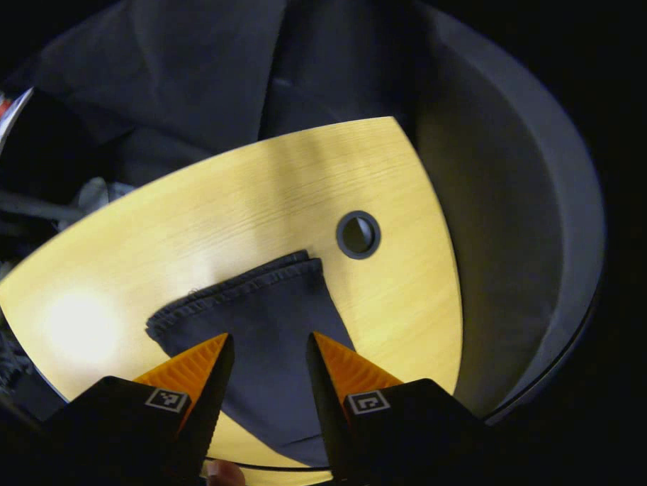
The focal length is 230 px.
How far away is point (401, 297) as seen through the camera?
0.797ft

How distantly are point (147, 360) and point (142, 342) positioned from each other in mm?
27

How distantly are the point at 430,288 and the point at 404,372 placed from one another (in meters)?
0.137

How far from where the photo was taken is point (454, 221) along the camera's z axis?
0.281 metres

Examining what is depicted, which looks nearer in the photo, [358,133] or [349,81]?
[358,133]

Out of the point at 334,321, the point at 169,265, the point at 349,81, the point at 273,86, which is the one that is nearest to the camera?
the point at 169,265

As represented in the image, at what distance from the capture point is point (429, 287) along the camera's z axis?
0.845ft

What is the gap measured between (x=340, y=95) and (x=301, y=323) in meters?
0.478

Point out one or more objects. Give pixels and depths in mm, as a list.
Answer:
- jeans [265,343]: 187 mm
- worktop [222,201]: 180 mm

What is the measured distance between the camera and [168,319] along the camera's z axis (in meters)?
0.156

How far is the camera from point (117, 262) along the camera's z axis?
0.473 feet

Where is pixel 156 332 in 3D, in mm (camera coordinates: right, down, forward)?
(-149, 96, 152)

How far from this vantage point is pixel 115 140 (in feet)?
1.749

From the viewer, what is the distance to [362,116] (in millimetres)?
414

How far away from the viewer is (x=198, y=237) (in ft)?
0.568

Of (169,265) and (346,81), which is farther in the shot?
(346,81)

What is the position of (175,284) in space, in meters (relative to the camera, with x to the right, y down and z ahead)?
(-0.129, 0.043, 0.166)

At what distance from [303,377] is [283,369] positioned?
0.090 ft
